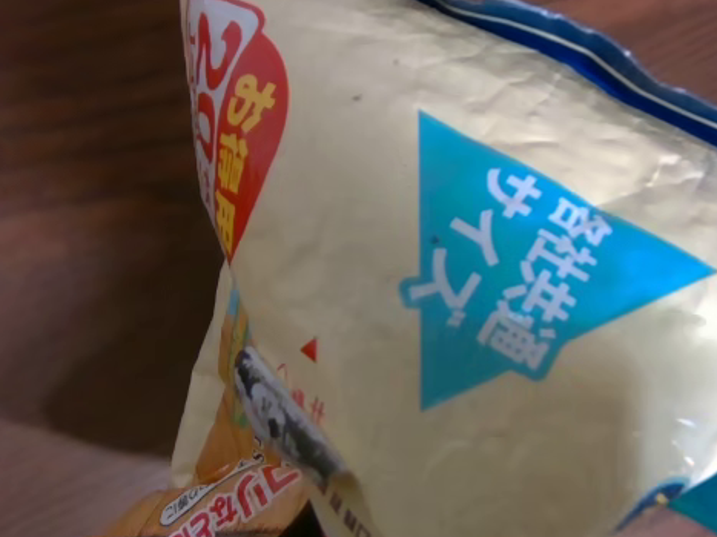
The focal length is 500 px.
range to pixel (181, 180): 18.7 cm
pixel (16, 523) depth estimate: 18.5 cm
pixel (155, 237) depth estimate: 18.7 cm
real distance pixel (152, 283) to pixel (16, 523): 9.9 cm
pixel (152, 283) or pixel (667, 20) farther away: pixel (667, 20)
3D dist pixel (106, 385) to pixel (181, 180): 8.0 cm
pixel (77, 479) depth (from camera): 18.8 cm
